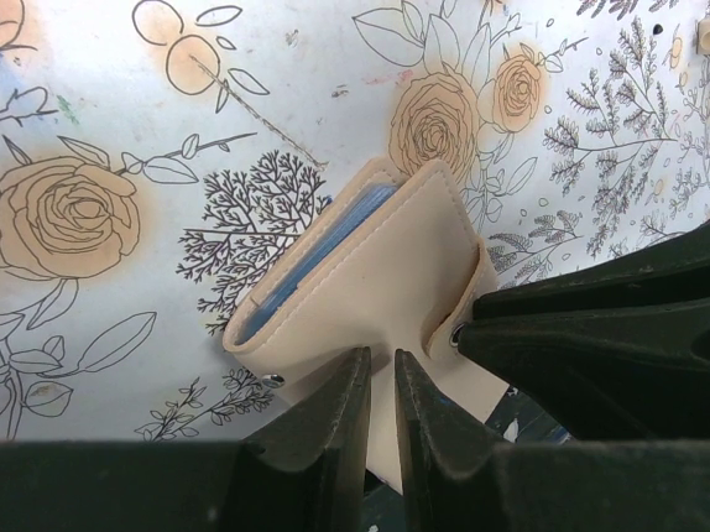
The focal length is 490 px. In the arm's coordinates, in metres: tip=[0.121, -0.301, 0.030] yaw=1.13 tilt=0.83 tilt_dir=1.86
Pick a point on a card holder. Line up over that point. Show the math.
Card holder: pixel (389, 271)
Where the gripper would land: (375, 357)
Gap right in the picture ≈ 0.004 m
Gap up in the picture ≈ 0.027 m
Picture right, in the arm's axes = (cos(yaw), sin(yaw)) = (cos(1.13), sin(1.13)) = (0.427, 0.904)
Picture up, in the arm's axes = (-sin(yaw), cos(yaw)) = (-0.904, 0.427)
Move = gap right · picture right + gap up · picture up = 0.004 · (0.427, 0.904) + 0.027 · (-0.904, 0.427) = (-0.023, 0.015) m
Goal = tip + move = (0.121, -0.301) + (-0.023, 0.015) = (0.098, -0.286) m
Length of the move = √((-0.023)² + 0.015²) = 0.027 m
Lined up before moving (within 0.02 m)? 0.027 ≥ 0.02, so no
